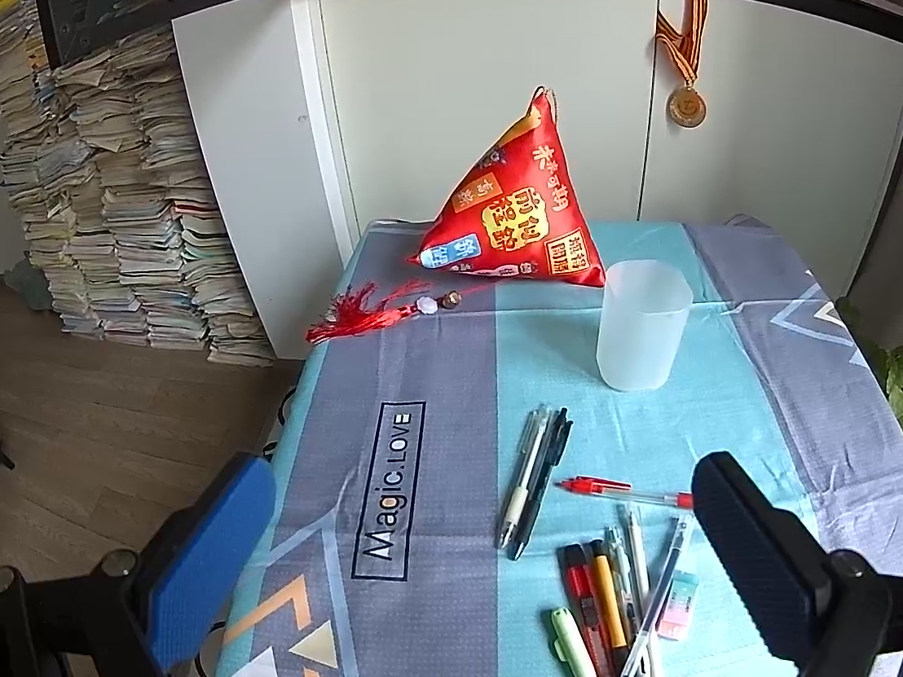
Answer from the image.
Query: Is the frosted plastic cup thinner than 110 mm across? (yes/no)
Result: Yes
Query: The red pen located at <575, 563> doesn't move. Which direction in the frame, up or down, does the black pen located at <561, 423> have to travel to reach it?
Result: Down
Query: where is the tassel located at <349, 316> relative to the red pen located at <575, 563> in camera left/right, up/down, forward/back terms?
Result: 207 mm to the left, 168 mm up, 202 mm forward
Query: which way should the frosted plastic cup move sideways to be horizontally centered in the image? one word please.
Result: Left
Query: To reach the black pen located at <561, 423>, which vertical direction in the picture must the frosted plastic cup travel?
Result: Down
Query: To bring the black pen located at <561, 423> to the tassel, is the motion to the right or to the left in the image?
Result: Left
